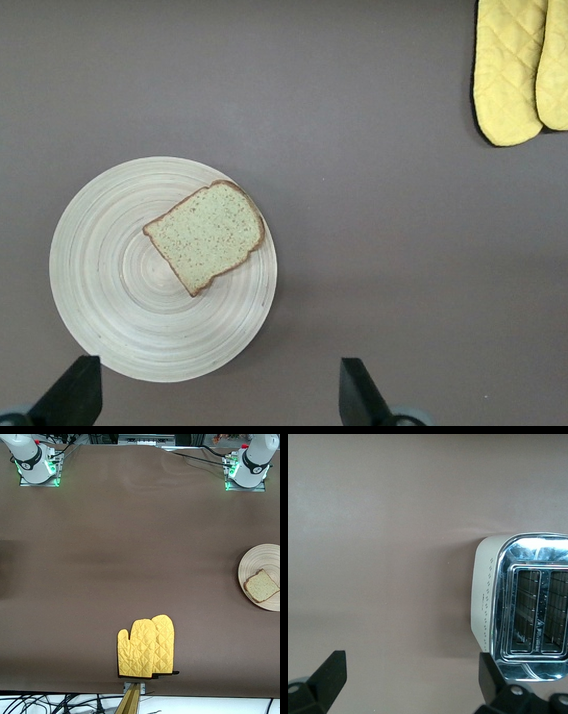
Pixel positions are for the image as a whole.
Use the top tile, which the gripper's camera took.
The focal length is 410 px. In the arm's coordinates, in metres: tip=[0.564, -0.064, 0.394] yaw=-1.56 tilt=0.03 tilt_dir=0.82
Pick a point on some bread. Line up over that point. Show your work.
Bread: at (205, 237)
Spot straight below the gripper: (246, 243)
Error right in the image ≈ -0.052 m
Error up in the image ≈ 0.008 m
Image right, in the arm's axes = (cos(yaw), sin(yaw)) = (cos(-1.56), sin(-1.56)) = (0.011, -1.000)
Image up, in the arm's axes = (-sin(yaw), cos(yaw)) = (1.000, 0.011)
Move = error right · image right + error up · image up = -0.052 · (0.011, -1.000) + 0.008 · (1.000, 0.011) = (0.007, 0.052) m
New position = tip + move = (0.564, -0.064) + (0.007, 0.052) = (0.571, -0.012) m
Length of the move = √(0.007² + 0.052²) = 0.052 m
Lined up before moving (within 0.02 m)? 0.052 ≥ 0.02, so no
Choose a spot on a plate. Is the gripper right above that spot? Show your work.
Plate: at (109, 293)
Spot straight below the gripper: (246, 243)
Error right in the image ≈ -0.190 m
Error up in the image ≈ -0.073 m
Image right, in the arm's axes = (cos(yaw), sin(yaw)) = (cos(-1.56), sin(-1.56)) = (0.011, -1.000)
Image up, in the arm's axes = (-sin(yaw), cos(yaw)) = (1.000, 0.011)
Move = error right · image right + error up · image up = -0.190 · (0.011, -1.000) + (-0.073) · (1.000, 0.011) = (-0.075, 0.189) m
New position = tip + move = (0.564, -0.064) + (-0.075, 0.189) = (0.489, 0.125) m
Length of the move = √((-0.075)² + 0.189²) = 0.203 m
Lined up (within 0.02 m)? 0.203 ≥ 0.02, so no
